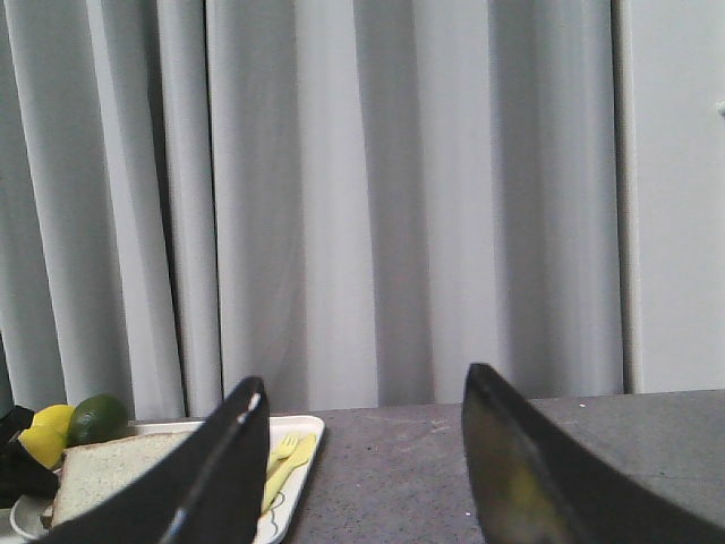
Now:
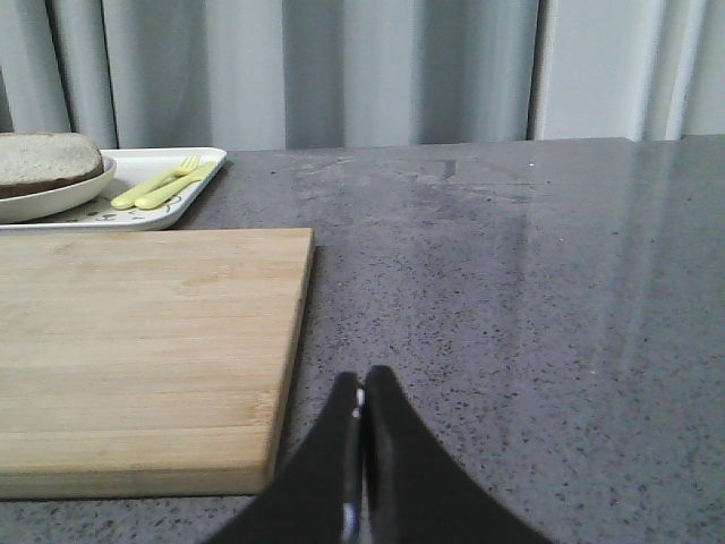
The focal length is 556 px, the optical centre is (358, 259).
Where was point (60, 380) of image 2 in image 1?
out of view
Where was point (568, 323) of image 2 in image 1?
out of view
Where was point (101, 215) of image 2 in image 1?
hidden
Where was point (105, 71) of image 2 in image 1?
[217, 343]
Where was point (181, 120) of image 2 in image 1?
[280, 378]
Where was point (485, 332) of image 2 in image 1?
out of view
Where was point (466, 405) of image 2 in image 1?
out of view
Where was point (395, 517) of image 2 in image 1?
on the gripper
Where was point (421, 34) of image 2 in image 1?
[505, 298]
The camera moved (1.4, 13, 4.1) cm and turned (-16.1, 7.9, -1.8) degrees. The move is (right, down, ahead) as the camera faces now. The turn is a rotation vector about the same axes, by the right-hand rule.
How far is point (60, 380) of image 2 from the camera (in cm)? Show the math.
Match in image 1: out of view, so can't triangulate
Estimated depth ≈ 25.6 cm
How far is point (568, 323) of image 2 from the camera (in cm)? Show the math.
Match in image 1: out of view, so can't triangulate
Estimated depth ≈ 32.1 cm
